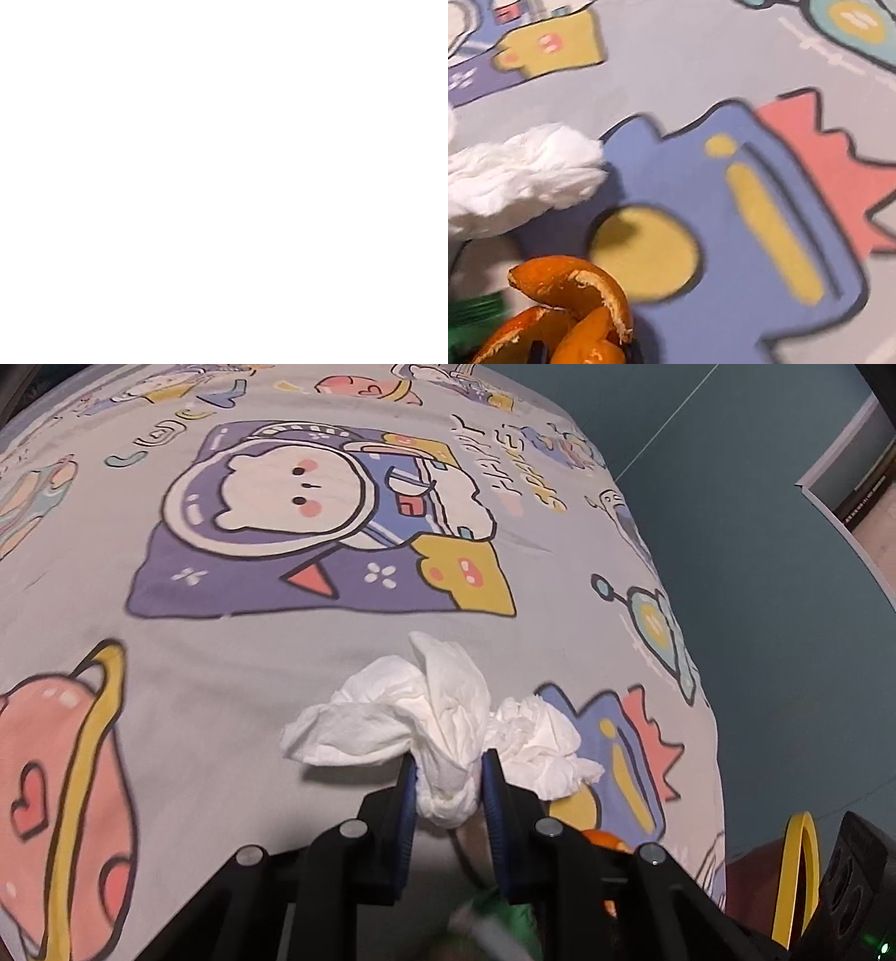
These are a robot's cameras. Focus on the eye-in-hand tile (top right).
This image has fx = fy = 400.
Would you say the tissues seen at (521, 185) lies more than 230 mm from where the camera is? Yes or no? No.
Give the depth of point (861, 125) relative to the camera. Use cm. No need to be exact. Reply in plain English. Measured from the camera, point (861, 125) is 19 cm away.
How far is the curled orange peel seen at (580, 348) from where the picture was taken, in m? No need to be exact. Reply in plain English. The camera is separated from the curled orange peel seen at (580, 348) by 0.09 m.
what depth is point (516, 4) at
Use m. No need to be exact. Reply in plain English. The camera is separated from point (516, 4) by 0.29 m.
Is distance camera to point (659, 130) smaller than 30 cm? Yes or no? Yes.
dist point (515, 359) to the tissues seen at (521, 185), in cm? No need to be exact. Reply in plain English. The straight-line distance between point (515, 359) and the tissues seen at (521, 185) is 6 cm.
